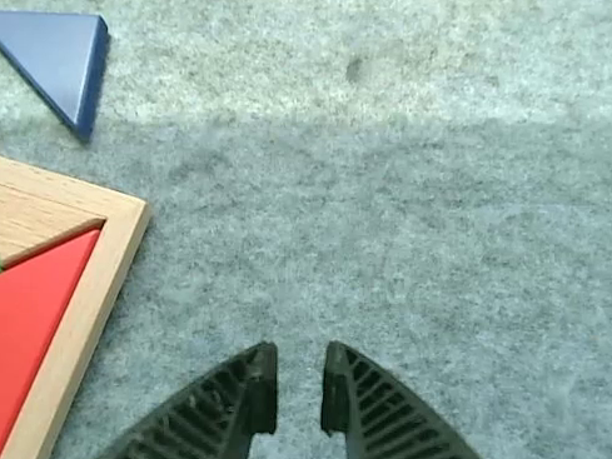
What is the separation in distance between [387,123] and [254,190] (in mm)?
53

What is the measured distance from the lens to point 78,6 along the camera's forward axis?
21.9 cm

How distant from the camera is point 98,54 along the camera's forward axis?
20.4cm

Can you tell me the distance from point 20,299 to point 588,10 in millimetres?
223

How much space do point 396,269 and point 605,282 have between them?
0.218ft

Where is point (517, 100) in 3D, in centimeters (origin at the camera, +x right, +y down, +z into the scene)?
(7.5, -4.6, 20.3)

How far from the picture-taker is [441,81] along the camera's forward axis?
0.674 feet

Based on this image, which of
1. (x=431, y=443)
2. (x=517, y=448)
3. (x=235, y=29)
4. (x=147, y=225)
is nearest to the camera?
(x=431, y=443)

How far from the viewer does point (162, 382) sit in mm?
169

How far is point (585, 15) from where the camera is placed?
216 millimetres

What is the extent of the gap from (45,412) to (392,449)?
11.0 cm

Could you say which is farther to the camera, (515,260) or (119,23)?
(119,23)

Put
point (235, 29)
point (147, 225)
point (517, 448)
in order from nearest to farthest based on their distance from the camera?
1. point (517, 448)
2. point (147, 225)
3. point (235, 29)

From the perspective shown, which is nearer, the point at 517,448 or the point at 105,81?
the point at 517,448

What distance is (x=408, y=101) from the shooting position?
20.3cm

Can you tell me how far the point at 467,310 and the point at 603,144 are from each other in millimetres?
79

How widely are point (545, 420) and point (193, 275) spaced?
11.6 cm

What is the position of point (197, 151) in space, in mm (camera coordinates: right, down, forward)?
(-38, -27, 196)

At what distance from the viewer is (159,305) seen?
0.177m

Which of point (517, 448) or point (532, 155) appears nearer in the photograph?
point (517, 448)

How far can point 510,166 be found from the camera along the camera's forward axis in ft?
0.635

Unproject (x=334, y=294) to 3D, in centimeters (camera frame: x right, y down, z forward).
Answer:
(0.9, 2.1, 17.8)

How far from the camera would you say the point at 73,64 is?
0.652ft
